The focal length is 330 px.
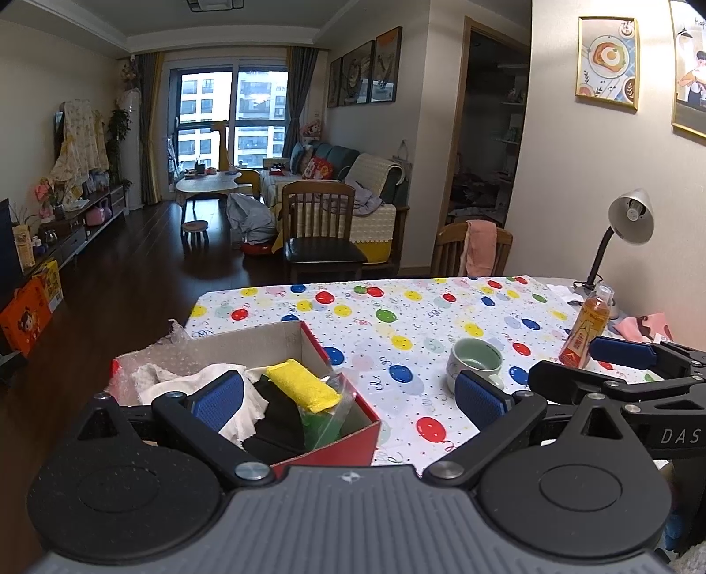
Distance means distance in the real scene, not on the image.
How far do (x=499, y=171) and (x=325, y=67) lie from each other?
2867 millimetres

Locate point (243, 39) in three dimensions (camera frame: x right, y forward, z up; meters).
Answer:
(-1.364, 3.177, 3.293)

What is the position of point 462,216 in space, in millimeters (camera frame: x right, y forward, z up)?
(1266, 3504, 886)

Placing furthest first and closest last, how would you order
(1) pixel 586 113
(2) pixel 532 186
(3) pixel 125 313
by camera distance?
(3) pixel 125 313
(2) pixel 532 186
(1) pixel 586 113

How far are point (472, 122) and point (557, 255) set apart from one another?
3.233m

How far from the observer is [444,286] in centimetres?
87.1

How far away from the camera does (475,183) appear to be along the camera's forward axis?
3.656 metres

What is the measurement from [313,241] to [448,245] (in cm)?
89.7

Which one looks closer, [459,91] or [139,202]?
[459,91]

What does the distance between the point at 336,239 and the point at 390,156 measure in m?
1.042

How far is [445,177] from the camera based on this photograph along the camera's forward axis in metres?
2.344

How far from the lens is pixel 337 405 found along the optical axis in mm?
333

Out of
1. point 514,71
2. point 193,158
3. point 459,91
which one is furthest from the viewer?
point 193,158

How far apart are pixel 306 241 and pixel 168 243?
1.758 meters

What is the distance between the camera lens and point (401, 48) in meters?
2.092

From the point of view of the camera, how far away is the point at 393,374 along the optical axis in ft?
1.818

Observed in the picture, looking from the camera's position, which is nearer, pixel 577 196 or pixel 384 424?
pixel 384 424

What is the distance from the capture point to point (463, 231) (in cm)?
136.5

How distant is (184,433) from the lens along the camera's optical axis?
0.070m

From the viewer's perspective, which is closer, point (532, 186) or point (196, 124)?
point (532, 186)

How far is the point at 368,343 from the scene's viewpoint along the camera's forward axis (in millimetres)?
626

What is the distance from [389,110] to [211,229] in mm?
2122

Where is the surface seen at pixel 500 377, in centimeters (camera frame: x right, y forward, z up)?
(27.9, 55.7, -15.2)
